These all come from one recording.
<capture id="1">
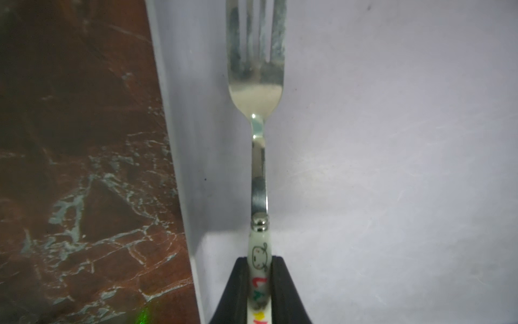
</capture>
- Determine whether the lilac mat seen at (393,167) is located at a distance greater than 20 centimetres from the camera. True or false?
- false
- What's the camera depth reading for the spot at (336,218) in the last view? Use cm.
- 11.9 centimetres
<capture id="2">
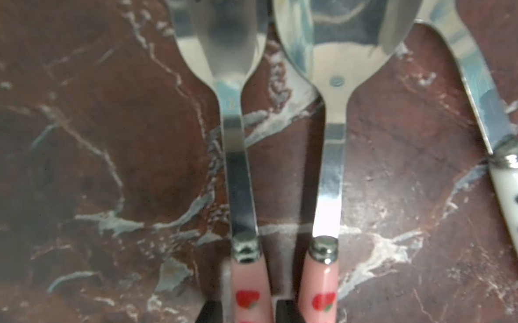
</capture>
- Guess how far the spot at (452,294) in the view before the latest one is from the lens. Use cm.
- 14.9 centimetres
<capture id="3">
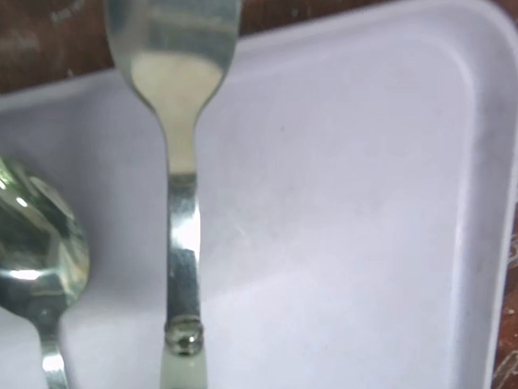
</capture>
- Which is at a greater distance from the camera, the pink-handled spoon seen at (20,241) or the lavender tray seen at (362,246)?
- the lavender tray
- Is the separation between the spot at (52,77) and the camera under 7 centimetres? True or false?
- false
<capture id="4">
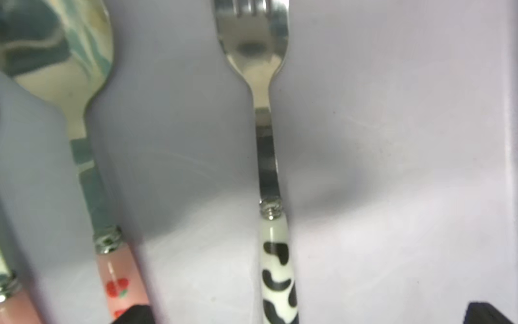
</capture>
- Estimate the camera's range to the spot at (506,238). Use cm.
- 14.1 centimetres
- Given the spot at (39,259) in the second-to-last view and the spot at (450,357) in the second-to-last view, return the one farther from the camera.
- the spot at (450,357) in the second-to-last view
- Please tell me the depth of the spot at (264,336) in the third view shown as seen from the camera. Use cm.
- 13.7 centimetres
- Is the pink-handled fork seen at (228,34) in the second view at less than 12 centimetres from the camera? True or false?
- true
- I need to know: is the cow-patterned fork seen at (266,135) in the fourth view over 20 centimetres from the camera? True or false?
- false
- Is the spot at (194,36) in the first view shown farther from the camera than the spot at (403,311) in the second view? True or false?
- false
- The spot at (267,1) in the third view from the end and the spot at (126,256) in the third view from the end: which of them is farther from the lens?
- the spot at (126,256) in the third view from the end
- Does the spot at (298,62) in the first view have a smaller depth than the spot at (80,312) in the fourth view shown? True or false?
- true
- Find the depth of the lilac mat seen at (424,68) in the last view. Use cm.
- 11.2 centimetres
